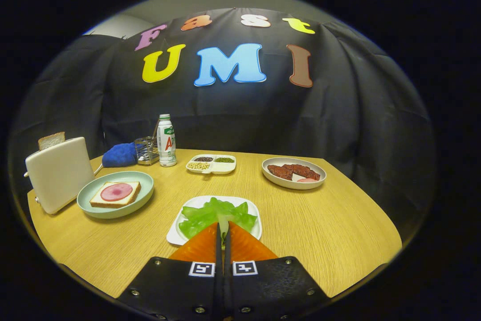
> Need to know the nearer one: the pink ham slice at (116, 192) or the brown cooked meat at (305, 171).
pink ham slice
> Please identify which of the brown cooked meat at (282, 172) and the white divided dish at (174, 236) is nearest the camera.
white divided dish
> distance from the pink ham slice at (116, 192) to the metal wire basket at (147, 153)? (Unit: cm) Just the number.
28.6
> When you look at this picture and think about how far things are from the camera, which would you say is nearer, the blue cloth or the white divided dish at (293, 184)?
white divided dish
